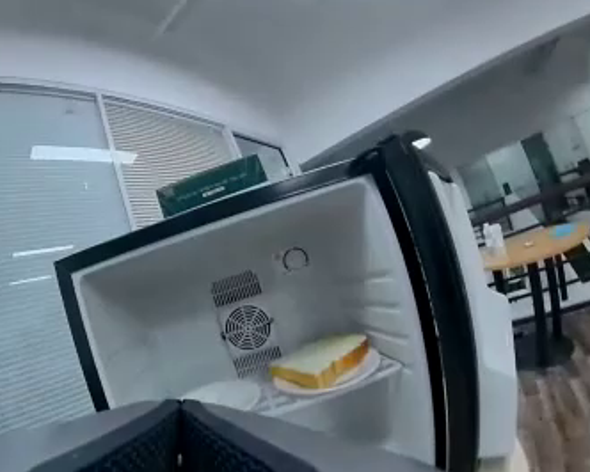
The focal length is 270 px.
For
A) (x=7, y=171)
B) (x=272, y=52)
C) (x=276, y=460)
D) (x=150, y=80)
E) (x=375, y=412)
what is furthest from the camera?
(x=272, y=52)

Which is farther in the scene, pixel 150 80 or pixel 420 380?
pixel 150 80

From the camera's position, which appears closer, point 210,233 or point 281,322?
point 210,233

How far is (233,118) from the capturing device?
90.76 inches

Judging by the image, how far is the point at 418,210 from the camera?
12.04 inches

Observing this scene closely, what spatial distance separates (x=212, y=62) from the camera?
2378 millimetres

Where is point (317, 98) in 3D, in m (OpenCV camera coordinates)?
(0.292, -1.408, 2.803)

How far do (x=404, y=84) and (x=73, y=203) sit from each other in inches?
109.67

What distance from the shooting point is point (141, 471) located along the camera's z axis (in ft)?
0.187

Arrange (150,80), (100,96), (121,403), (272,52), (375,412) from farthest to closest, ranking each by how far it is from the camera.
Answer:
(272,52) > (150,80) > (100,96) > (375,412) > (121,403)

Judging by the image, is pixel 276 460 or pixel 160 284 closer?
pixel 276 460

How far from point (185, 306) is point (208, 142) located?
1725 millimetres

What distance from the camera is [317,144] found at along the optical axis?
9.420ft

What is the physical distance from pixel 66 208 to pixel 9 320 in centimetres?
54.1

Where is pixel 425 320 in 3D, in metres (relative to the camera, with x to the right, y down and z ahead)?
(0.158, 0.093, 0.320)

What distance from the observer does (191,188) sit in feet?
1.187

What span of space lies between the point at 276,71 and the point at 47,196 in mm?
2822

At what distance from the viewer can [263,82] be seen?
2.988 metres

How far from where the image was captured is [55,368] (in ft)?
2.022

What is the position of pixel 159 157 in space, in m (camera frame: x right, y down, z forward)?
(-0.765, -0.497, 1.433)

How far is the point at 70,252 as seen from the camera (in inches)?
32.16

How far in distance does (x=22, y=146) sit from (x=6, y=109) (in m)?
0.245

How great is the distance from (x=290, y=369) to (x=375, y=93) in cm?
279.8
